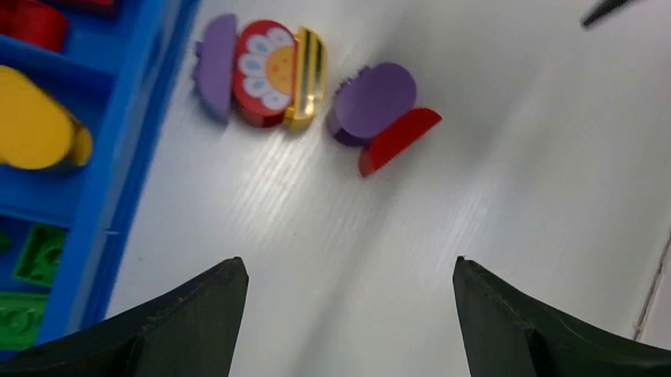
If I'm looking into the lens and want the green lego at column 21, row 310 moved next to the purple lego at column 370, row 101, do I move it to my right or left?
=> Left
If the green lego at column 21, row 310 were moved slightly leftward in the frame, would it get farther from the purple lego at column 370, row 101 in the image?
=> Yes
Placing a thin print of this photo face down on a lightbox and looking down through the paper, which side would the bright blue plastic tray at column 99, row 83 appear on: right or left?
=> Right
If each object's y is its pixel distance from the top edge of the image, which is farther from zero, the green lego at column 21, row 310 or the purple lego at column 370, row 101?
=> The green lego
